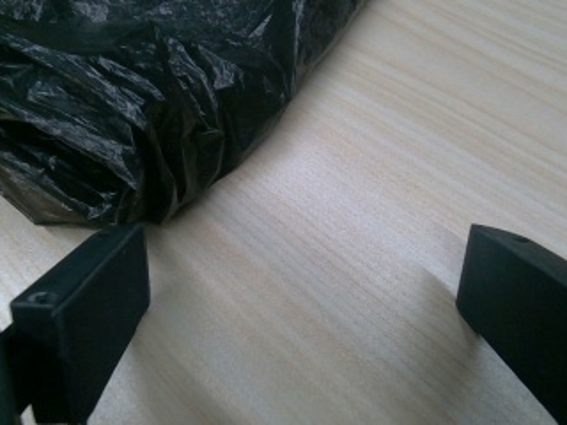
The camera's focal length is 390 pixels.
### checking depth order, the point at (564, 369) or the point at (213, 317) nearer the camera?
point at (564, 369)

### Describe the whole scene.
A crinkled, shiny black plastic bag lies on a pale wood-grain surface at the upper left. Two dark gripper fingers come in from the lower left and right edges, with nothing between them but the bare surface.

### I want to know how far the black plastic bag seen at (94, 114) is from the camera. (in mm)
85

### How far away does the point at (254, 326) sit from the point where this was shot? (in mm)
101

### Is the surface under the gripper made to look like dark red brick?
No, it has a pale wood-grain look.

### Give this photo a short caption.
Gripper near a black plastic bag

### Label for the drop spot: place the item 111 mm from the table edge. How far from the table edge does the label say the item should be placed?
The label says to place it 111 mm from the table edge.

